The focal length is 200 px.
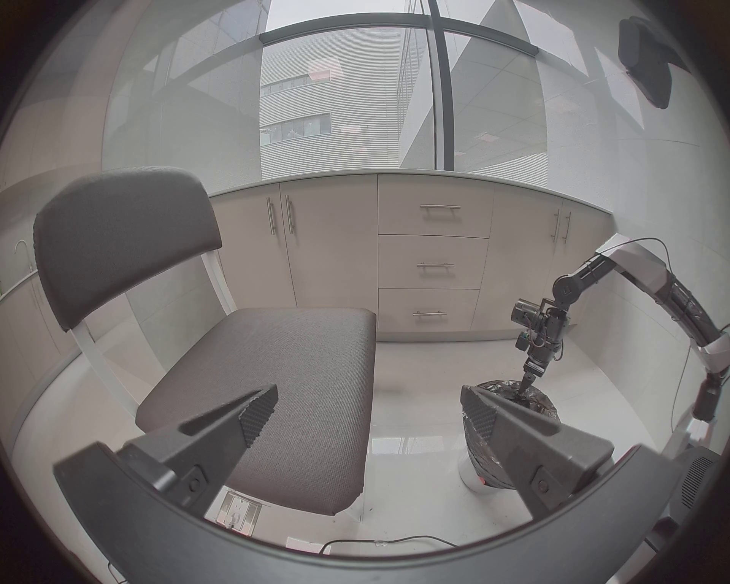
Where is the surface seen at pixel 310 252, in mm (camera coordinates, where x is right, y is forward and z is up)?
(-219, 762, 160)

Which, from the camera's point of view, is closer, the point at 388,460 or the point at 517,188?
the point at 388,460

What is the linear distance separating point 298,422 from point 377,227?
0.651 m

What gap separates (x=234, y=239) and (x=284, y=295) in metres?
0.340

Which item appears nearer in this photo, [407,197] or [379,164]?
[407,197]

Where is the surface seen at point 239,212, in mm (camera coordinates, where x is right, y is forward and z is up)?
(-519, 693, 330)

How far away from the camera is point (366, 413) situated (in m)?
0.228

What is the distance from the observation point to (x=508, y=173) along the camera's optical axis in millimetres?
934

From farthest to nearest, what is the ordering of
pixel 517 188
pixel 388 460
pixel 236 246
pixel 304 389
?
pixel 236 246, pixel 517 188, pixel 388 460, pixel 304 389

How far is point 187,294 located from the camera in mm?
647

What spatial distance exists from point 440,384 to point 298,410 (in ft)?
2.276

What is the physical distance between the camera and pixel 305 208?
0.687m

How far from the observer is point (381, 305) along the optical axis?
0.848m

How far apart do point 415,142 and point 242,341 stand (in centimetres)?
128.4

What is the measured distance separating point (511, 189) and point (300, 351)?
2.892 feet

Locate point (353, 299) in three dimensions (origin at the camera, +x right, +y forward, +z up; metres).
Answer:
(-0.052, 0.843, -0.027)

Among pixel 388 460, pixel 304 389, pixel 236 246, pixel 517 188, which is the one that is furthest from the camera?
pixel 236 246

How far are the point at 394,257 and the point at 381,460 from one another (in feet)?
2.301

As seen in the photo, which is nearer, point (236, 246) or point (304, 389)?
point (304, 389)

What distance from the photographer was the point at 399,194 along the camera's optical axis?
25.51 inches

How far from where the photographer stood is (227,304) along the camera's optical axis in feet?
1.437

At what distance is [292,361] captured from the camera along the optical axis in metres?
0.295

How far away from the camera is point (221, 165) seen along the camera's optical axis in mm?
743
